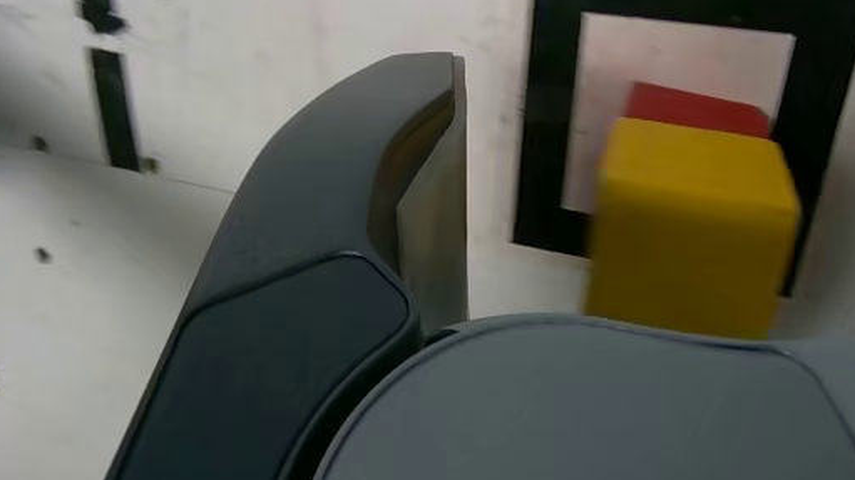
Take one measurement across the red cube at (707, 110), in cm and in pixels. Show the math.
Physical span: about 4.2 cm
Edge pixels: (628, 99), (769, 120)
Span in pixels = sqrt((769 - 628)^2 + (120 - 99)^2) = 143 px
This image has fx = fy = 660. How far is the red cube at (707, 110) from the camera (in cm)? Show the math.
Depth = focal length * physical span / span in pixels = 660 * 4.2 / 143 = 19.4 cm
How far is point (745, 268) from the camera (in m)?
0.136
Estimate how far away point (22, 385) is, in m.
0.392
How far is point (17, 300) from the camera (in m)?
0.362
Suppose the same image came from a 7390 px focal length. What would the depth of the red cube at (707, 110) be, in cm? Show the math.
Depth = focal length * physical span / span in pixels = 7390 * 4.2 / 143 = 217.0 cm
